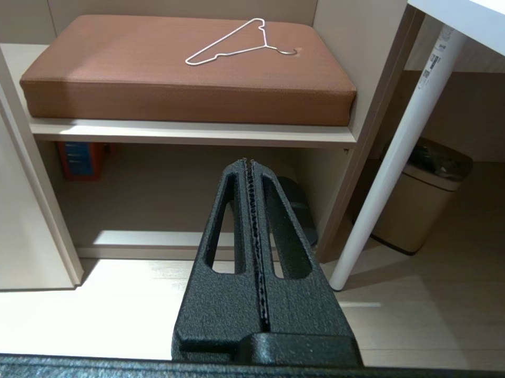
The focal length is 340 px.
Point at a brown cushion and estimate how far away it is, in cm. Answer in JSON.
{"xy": [110, 72], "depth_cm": 70.5}
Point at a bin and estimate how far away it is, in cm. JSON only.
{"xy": [437, 167], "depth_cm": 87.8}
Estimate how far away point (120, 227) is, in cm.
100.5
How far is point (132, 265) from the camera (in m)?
0.973
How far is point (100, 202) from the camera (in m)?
1.070
